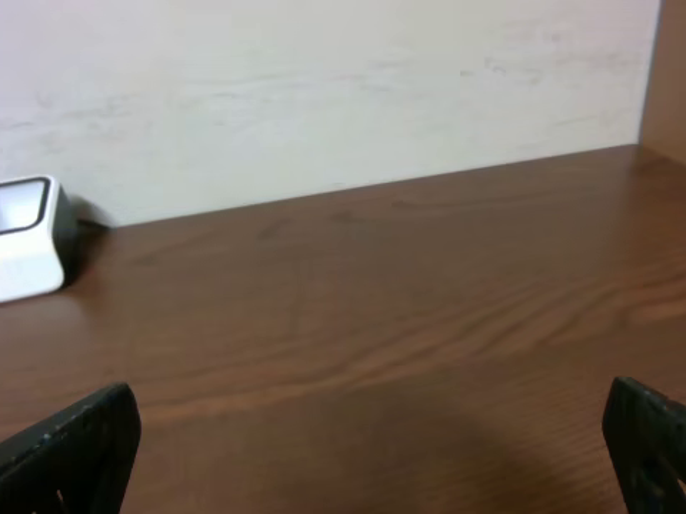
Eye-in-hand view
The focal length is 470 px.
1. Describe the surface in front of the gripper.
It is a brown tabletop with a wood-grain look.
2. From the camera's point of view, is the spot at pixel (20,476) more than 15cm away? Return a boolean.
False
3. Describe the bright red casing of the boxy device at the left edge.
The casing is white, not red.
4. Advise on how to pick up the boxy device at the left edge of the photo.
Grip it gently by its outer sides and avoid pressing on its top panel.
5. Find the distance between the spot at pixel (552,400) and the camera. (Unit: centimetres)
29.2cm.
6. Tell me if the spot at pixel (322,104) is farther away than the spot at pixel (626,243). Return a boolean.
True
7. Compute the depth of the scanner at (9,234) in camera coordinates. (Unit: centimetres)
Somewhere near 45.7cm.
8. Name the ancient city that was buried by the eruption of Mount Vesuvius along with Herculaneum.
The city was Pompeii, buried in AD 79.
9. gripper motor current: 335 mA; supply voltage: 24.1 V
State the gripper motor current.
335 mA
